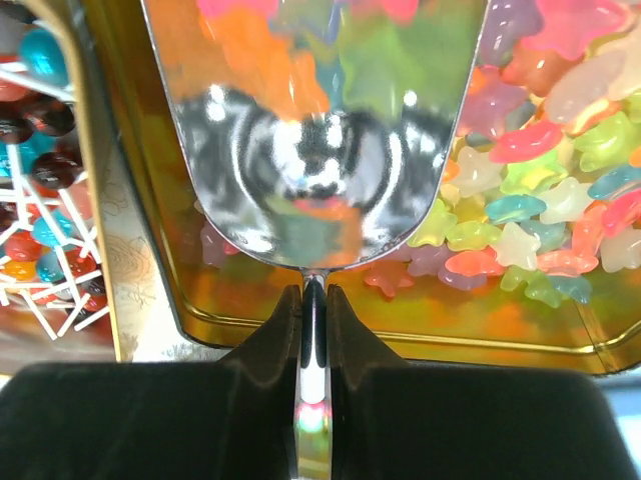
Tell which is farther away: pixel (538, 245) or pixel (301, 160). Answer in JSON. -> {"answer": "pixel (538, 245)"}
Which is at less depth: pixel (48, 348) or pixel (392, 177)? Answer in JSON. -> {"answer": "pixel (392, 177)"}
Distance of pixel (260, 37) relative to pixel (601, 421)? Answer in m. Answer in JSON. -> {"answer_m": 0.078}
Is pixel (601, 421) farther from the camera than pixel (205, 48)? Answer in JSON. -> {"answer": false}
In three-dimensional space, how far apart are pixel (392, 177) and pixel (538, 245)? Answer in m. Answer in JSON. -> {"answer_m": 0.095}
